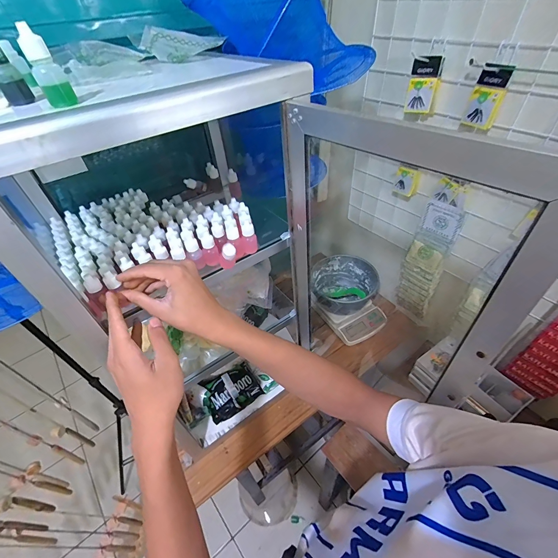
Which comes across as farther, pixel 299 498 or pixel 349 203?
pixel 299 498

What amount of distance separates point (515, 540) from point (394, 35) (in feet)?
2.594

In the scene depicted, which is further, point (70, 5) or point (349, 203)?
point (349, 203)

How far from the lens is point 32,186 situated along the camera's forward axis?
1.474 ft

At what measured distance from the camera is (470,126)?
554 mm

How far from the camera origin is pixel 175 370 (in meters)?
0.336

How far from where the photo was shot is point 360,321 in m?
0.863

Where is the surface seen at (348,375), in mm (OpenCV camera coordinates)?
(103, 143, 434)

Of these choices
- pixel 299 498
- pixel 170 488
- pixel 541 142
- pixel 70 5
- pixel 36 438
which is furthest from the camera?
pixel 299 498

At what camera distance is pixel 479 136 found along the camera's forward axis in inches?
21.70

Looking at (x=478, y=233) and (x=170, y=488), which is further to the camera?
(x=478, y=233)

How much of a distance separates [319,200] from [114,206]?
0.664 meters

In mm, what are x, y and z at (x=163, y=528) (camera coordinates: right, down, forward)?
(-118, 255, 298)

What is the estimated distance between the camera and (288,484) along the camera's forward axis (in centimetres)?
124.4

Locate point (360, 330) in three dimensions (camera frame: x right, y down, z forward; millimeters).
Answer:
(238, 151, 850)

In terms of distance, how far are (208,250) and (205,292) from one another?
0.265ft

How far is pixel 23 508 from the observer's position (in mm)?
800

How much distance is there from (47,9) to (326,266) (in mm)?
797

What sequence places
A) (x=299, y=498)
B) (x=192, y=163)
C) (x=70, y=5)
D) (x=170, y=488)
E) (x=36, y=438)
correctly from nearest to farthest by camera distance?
(x=170, y=488) → (x=70, y=5) → (x=192, y=163) → (x=36, y=438) → (x=299, y=498)

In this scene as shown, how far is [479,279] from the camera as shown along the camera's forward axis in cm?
66.8

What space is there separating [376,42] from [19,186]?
732 millimetres

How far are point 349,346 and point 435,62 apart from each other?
0.675 metres

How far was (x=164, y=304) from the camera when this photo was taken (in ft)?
1.213
